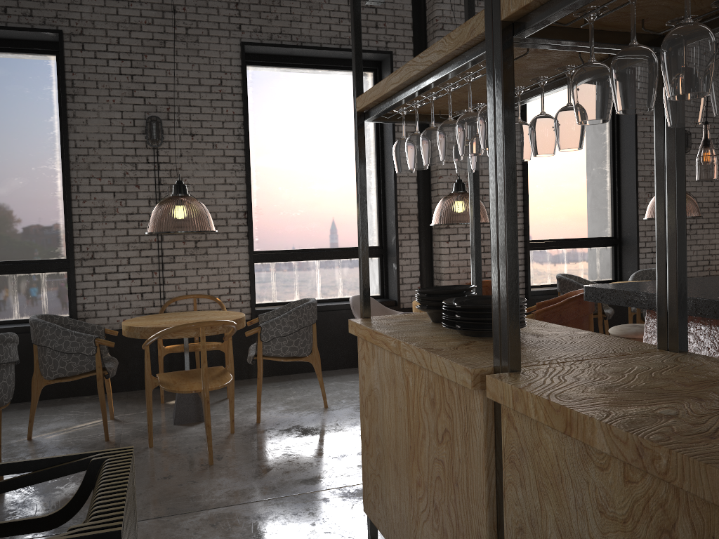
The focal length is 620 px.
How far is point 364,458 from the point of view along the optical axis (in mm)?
2787

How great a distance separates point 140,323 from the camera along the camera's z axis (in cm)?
466

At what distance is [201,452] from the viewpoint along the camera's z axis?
415cm

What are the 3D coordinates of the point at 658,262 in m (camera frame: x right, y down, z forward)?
(0.92, 0.02, 1.91)

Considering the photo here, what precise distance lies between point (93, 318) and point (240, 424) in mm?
2034

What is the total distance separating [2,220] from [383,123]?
3925 millimetres

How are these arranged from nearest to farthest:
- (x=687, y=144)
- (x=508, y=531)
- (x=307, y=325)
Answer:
(x=508, y=531) < (x=307, y=325) < (x=687, y=144)

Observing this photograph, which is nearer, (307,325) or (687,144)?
(307,325)

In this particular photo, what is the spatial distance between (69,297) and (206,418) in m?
2.80

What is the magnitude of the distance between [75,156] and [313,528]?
426cm

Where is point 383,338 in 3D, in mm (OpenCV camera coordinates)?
(93, 313, 2380)

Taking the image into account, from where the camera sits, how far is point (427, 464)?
2125 mm

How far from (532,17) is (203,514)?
2.83 m

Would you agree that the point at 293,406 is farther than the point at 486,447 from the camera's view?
Yes

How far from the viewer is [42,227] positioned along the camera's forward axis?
5.93 metres

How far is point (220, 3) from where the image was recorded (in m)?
6.11

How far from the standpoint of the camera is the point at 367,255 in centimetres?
283

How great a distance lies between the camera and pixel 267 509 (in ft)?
10.7

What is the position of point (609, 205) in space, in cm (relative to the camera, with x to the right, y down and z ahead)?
(320, -65, 799)

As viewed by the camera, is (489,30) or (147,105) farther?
(147,105)

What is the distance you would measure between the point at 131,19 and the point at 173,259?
90.3 inches

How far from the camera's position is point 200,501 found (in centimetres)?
338

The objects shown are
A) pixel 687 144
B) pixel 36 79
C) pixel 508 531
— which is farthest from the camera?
pixel 687 144
